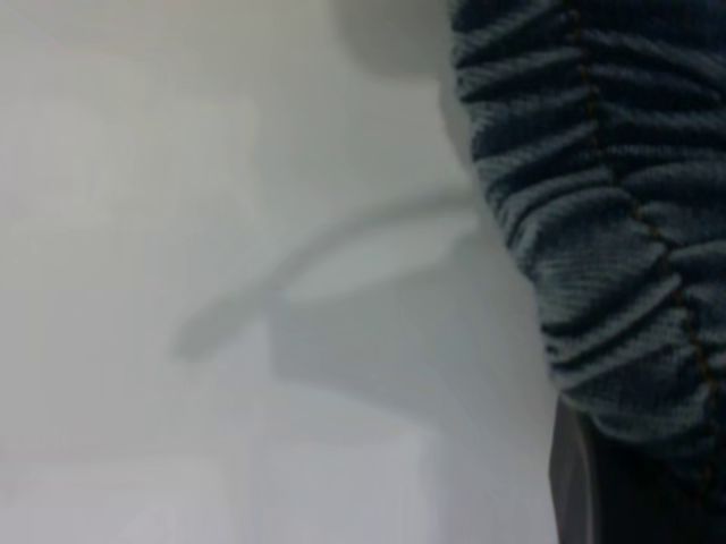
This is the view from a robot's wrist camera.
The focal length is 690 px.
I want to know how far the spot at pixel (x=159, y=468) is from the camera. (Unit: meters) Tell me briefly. The estimated depth of the spot at pixel (x=159, y=468) from the camera is 0.158 m.
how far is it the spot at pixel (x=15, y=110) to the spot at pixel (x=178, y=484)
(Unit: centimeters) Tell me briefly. Straight-line distance, the spot at pixel (x=15, y=110) to the spot at pixel (x=178, y=484): 8.8 cm.
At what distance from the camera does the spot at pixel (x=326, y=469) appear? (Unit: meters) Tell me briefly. The camera is separated from the spot at pixel (x=326, y=469) by 0.155 m.
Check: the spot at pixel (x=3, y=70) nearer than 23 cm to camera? yep
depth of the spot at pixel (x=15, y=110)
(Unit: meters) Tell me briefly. The depth of the spot at pixel (x=15, y=110) is 0.146 m.
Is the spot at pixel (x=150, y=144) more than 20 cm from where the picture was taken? nope
